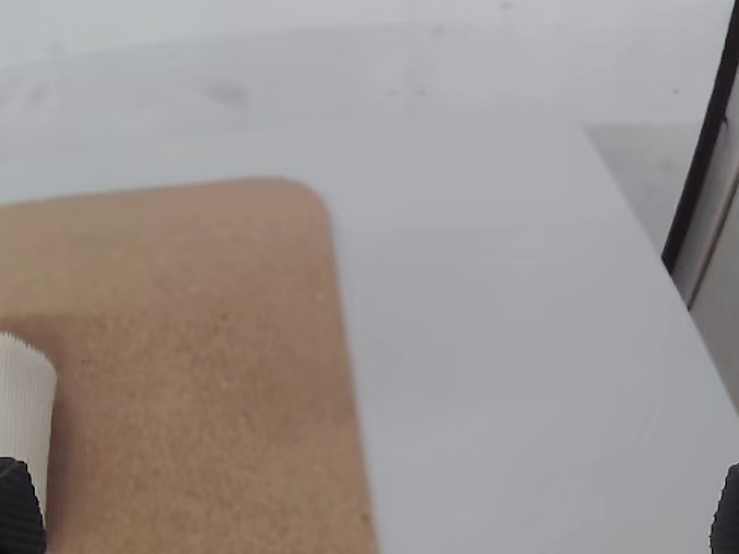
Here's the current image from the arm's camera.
Camera-to-pixel (291, 394) range?
A: 375 millimeters
B: 565 millimeters
A
Let me know the depth of pixel (374, 506).
A: 338 millimeters
B: 207 millimeters
A
How far is pixel (486, 347) from where the picture was taken?
A: 689 millimeters
B: 400 millimeters
B
Who is nearer to the camera, pixel (670, 3) or pixel (433, 515)?
A: pixel (670, 3)
B: pixel (433, 515)
B
How far is pixel (486, 347) to pixel (289, 209)?
A: 68 millimeters
B: 33 millimeters
C: 138 millimeters
C
What's the distance from my viewpoint to pixel (289, 209)?
A: 462 millimeters
B: 292 millimeters
C: 185 millimeters
D: 117 millimeters
A
I want to know how far pixel (633, 118) is from the camera.
A: 889 millimeters
B: 365 millimeters
C: 569 millimeters
A
